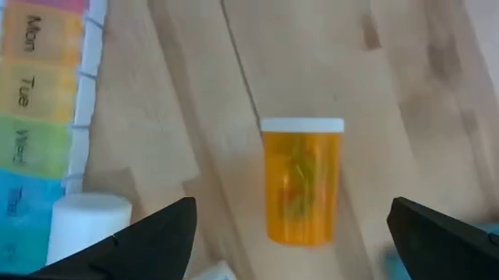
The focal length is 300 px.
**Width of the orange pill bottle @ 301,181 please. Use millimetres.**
41 mm

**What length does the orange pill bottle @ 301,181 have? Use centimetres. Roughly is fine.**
7 cm

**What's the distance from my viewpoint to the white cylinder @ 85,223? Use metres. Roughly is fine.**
0.17 m

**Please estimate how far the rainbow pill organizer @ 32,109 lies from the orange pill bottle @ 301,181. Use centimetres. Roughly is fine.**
17 cm

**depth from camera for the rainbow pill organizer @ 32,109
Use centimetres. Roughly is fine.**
18 cm

